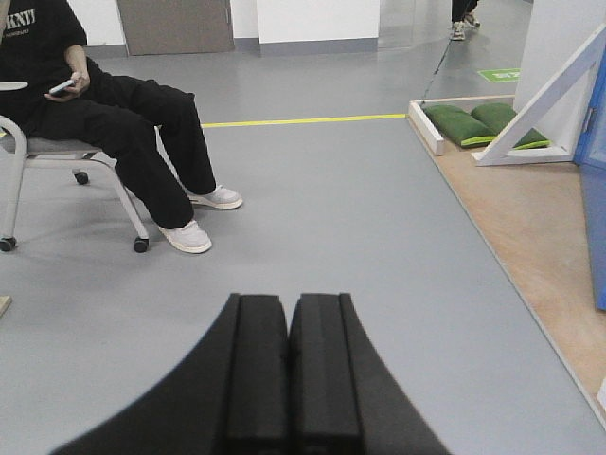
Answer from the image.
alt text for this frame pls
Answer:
A dark gripper points across a grey floor toward a seated person in black and green cushions in a white frame.
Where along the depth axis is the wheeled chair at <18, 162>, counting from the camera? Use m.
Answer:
1.49 meters
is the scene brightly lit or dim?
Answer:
brightly lit
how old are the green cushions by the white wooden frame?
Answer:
can't tell from a photo
